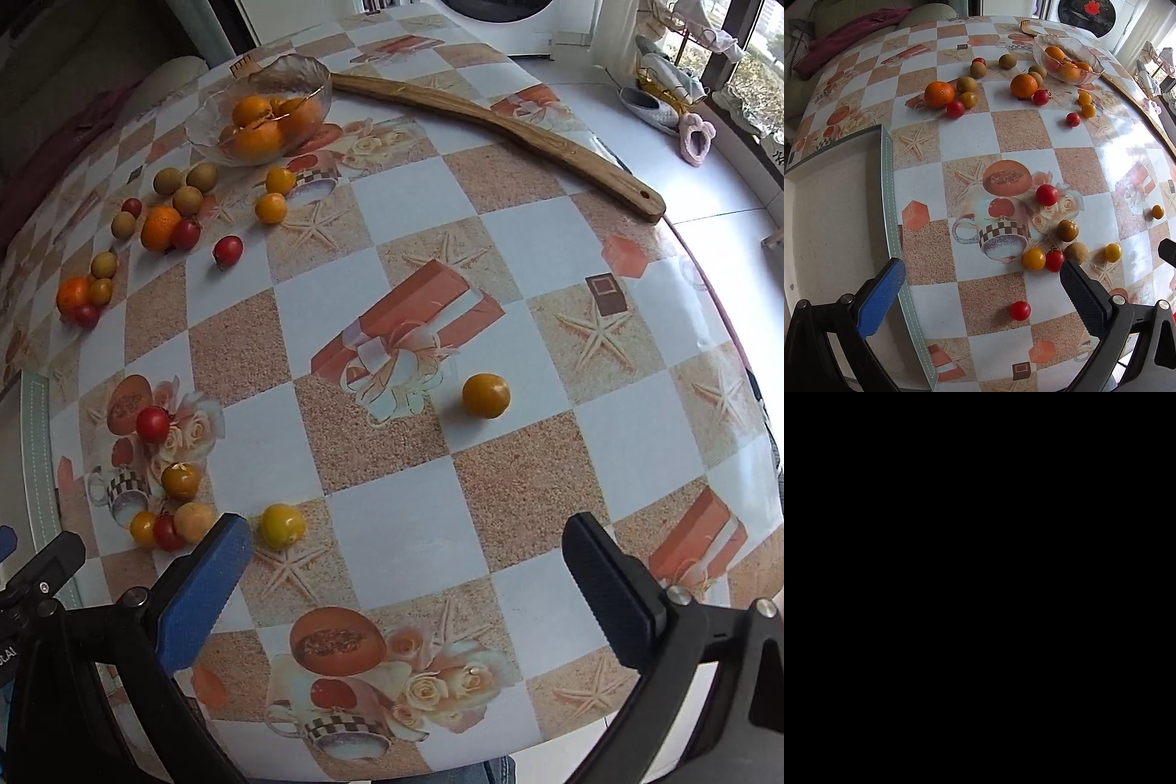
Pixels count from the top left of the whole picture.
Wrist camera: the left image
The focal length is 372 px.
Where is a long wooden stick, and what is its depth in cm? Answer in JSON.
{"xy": [519, 133], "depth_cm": 19.8}
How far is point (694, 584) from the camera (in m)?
0.141
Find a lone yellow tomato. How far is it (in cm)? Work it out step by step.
Pixel: (486, 396)
Opposite edges: (461, 396), (511, 396)
Span in the image = 511 - 461 = 50 px
Physical span ≈ 2.3 cm
Depth = focal length * physical span / span in the image = 372 * 2.3 / 50 = 17.1 cm
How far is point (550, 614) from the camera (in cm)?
15.4
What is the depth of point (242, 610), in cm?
17.3
